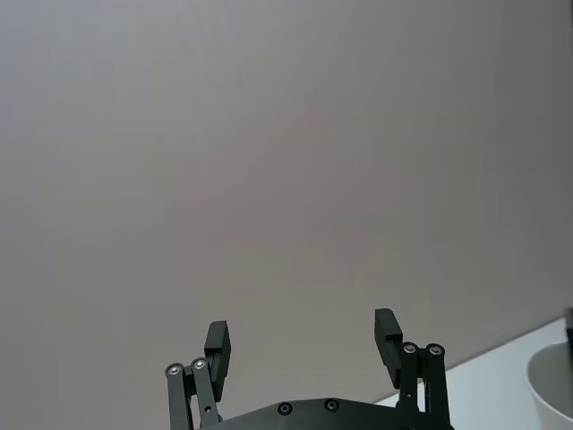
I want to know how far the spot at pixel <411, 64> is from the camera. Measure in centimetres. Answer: The camera is 35.4 cm from the spot at pixel <411, 64>.
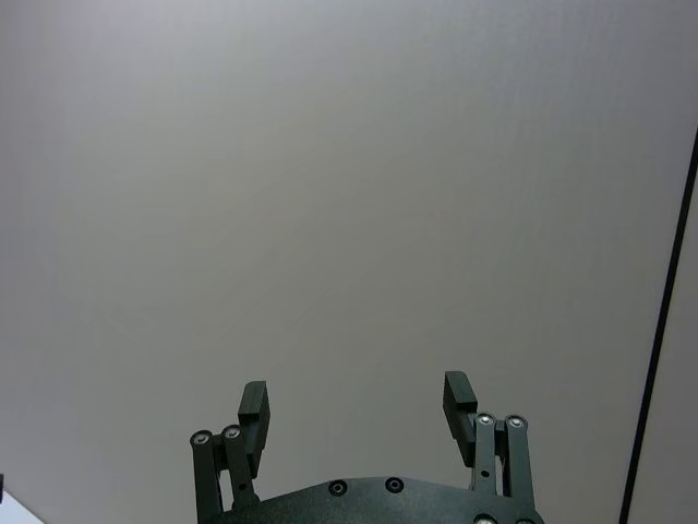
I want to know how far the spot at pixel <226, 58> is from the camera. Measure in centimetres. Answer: The camera is 44.5 cm from the spot at pixel <226, 58>.
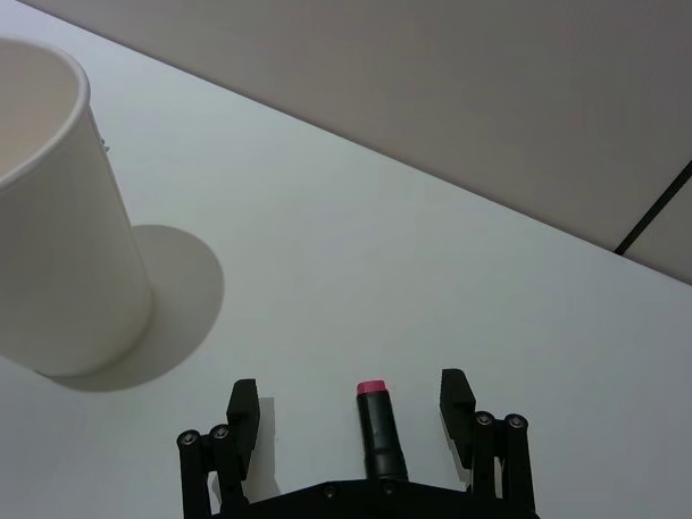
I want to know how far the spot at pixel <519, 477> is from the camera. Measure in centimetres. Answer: The camera is 13.4 cm from the spot at pixel <519, 477>.
